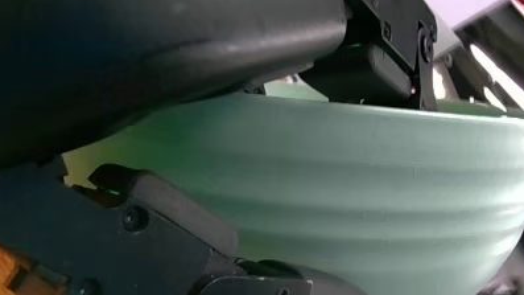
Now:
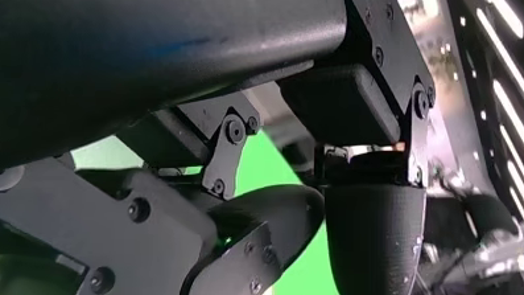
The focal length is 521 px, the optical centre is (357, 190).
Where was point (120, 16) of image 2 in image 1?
on the gripper
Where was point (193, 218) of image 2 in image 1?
on the gripper
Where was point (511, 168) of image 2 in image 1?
out of view
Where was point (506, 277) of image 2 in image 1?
out of view
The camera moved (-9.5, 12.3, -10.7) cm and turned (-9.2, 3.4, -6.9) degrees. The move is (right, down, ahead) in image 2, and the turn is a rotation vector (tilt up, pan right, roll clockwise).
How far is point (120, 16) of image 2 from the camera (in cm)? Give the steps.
Same point in image 1: it moves with the camera, so can't triangulate
Depth by eye ~ 7.0 cm
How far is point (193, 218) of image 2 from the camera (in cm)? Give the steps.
Same point in image 1: it moves with the camera, so can't triangulate
Depth by eye ~ 11.1 cm
